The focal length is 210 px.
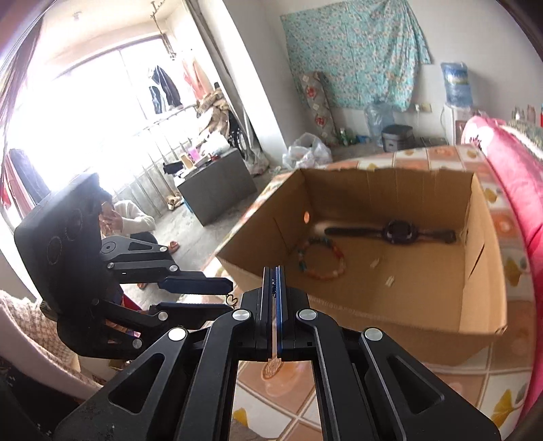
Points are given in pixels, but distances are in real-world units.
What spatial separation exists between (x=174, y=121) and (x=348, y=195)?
2.648 m

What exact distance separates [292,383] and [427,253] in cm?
25.8

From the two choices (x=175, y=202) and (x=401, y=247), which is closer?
(x=401, y=247)

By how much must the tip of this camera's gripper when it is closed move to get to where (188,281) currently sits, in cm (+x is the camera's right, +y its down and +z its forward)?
(-7.1, 0.9, 2.0)

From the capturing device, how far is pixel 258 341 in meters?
0.071

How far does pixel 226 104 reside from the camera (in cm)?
176.6

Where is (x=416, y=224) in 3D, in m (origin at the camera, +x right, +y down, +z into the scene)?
(0.230, 0.003, 0.289)

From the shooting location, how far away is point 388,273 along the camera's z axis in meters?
0.259

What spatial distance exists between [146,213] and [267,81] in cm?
197.2

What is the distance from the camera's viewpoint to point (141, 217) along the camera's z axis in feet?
3.827

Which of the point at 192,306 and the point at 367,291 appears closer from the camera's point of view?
the point at 192,306

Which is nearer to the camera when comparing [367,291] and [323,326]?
[323,326]

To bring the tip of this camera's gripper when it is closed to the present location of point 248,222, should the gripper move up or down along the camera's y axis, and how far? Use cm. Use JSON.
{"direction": "up", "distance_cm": 3.7}

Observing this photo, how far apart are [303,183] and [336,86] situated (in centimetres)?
183.7

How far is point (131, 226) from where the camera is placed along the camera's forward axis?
1.073 m

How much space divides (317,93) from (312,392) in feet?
6.636

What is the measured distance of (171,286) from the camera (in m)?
0.148

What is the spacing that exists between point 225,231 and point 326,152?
1034 millimetres

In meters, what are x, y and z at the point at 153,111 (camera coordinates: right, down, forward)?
(-1.450, -1.312, 1.884)

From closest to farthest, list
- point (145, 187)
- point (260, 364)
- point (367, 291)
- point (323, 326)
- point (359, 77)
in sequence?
point (323, 326), point (260, 364), point (367, 291), point (359, 77), point (145, 187)

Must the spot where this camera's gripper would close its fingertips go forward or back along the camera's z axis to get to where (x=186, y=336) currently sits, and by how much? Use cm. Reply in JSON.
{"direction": "back", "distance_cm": 6.3}

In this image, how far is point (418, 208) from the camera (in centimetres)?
27.2

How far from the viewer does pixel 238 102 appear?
167.4 centimetres

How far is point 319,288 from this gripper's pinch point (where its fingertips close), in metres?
0.178

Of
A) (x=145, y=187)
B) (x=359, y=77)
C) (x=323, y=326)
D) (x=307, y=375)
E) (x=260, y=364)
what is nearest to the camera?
(x=323, y=326)

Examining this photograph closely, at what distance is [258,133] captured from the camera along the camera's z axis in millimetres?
1822

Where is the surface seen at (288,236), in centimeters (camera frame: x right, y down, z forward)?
(2.0, 2.4, 35.5)
